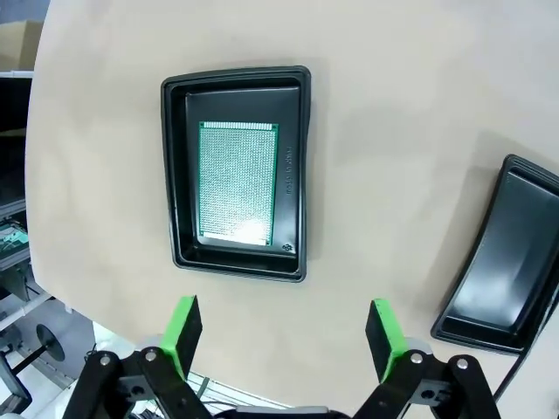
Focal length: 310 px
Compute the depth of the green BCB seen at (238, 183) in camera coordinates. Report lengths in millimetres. I'd say 301 millimetres.
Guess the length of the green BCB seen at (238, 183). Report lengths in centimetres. Best guess, 11.7 centimetres.
